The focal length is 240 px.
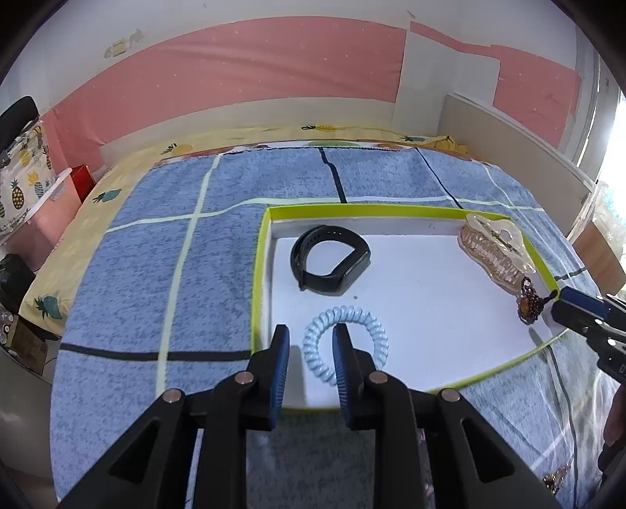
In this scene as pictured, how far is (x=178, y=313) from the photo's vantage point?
158 millimetres

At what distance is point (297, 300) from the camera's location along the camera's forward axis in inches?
6.65

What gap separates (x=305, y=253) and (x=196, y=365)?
0.113m

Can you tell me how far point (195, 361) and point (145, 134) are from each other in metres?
1.408

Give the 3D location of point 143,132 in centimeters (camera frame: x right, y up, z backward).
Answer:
(-91.3, 75.2, -92.8)

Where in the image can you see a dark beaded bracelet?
(528, 304)

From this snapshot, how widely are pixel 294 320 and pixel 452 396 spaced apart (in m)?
0.113

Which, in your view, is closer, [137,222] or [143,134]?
[137,222]

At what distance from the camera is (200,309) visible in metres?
0.161

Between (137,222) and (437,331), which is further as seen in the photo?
(137,222)

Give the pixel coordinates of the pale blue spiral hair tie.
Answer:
[366, 321]

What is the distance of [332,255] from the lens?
0.648ft

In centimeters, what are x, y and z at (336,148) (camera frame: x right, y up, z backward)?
(4.2, 18.9, -34.4)

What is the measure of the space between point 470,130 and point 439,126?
0.852 ft

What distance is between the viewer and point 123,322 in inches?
5.82

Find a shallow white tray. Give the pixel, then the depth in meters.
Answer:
(411,313), 0.164 meters

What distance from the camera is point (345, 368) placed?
0.279 ft

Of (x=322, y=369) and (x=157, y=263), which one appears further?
(x=157, y=263)

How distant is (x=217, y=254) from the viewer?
0.642ft

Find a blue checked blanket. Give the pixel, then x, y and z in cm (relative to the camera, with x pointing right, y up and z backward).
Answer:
[157,255], at (-14.4, 1.3, -19.5)

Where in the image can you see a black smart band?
(331, 264)

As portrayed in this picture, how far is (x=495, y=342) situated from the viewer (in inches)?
5.69
